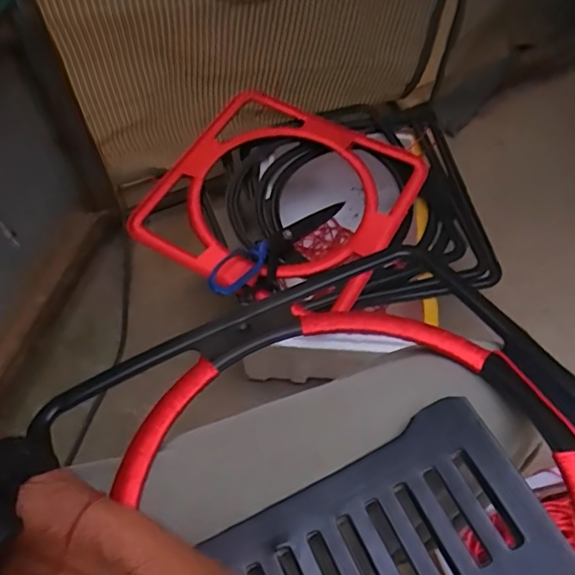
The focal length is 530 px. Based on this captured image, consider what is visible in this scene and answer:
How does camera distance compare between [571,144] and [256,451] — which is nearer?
[256,451]

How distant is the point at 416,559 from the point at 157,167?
0.849 meters

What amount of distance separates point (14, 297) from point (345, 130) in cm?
56.1

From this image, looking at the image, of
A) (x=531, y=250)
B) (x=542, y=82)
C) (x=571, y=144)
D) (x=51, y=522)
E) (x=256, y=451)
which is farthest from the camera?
(x=542, y=82)

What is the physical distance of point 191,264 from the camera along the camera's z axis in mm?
737

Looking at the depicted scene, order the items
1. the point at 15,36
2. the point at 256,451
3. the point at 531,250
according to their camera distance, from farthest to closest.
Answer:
1. the point at 531,250
2. the point at 15,36
3. the point at 256,451

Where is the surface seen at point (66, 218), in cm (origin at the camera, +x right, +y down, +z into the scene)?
(-35.6, -11.2, 86.0)

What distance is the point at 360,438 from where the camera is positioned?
32.8cm

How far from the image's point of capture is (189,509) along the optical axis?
318 mm

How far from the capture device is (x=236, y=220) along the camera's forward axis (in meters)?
0.793

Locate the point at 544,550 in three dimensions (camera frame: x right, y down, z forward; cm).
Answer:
(13.2, 13.5, 27.4)

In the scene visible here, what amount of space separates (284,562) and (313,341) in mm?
409

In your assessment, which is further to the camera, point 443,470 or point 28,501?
point 443,470

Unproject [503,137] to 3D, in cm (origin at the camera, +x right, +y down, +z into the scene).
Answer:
(43.0, -29.9, 106.3)

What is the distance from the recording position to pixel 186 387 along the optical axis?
355 millimetres

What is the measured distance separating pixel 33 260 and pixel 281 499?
624mm

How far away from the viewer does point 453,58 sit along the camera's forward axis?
962mm

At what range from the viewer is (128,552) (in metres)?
0.227

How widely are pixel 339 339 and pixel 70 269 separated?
467 mm

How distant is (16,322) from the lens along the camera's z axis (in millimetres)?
755

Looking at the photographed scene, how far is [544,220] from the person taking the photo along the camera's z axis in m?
0.942

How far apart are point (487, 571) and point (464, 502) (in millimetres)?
35

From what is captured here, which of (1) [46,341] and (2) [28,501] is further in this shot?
(1) [46,341]
